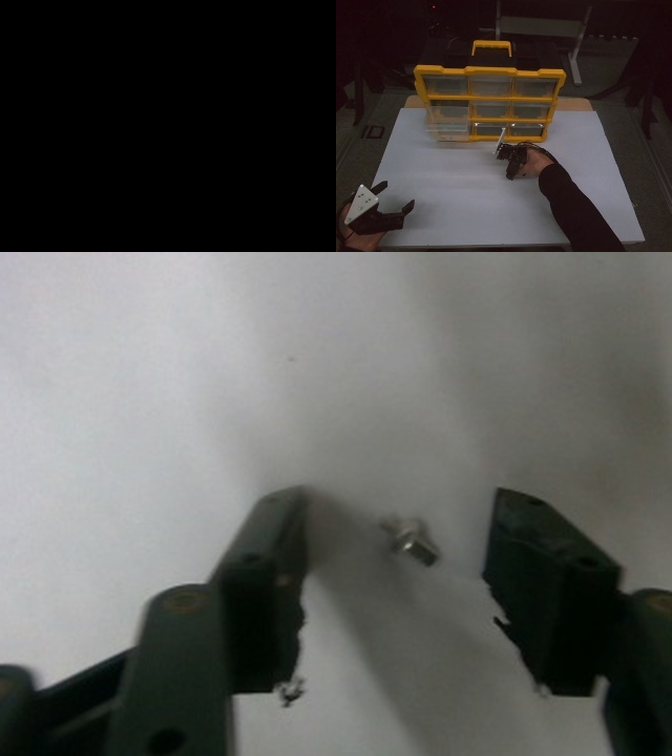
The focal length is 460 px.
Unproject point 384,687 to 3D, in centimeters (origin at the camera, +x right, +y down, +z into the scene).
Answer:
(1.3, 4.8, 11.9)

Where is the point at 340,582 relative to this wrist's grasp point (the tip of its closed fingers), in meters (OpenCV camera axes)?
(-0.011, 0.013, 0.001)

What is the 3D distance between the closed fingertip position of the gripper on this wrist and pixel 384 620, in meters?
0.023

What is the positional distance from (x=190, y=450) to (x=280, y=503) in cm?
2.6

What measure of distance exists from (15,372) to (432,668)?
121 millimetres

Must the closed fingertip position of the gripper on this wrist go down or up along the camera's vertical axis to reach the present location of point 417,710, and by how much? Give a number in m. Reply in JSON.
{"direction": "down", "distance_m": 0.049}

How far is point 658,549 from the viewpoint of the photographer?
0.107 meters

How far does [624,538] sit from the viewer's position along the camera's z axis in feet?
0.351

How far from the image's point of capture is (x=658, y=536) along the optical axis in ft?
0.349

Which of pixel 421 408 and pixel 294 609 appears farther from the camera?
pixel 421 408

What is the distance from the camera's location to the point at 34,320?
101 mm

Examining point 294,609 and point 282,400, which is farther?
point 282,400

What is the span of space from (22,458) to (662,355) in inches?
5.79

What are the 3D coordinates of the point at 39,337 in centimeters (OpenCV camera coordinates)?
(-6.5, -3.7, 10.2)

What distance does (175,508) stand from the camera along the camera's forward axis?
110mm

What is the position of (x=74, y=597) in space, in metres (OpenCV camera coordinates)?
(-0.066, 0.024, 0.117)

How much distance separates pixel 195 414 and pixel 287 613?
0.177 feet

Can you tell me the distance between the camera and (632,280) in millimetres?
94

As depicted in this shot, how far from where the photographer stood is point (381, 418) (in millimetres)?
103

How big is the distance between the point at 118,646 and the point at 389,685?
0.233 ft

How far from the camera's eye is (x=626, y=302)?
0.095 m

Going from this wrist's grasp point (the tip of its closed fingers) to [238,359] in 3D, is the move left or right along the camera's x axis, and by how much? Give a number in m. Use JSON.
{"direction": "left", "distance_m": 0.034}

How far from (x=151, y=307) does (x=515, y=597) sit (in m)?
0.095

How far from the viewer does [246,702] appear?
0.400 feet
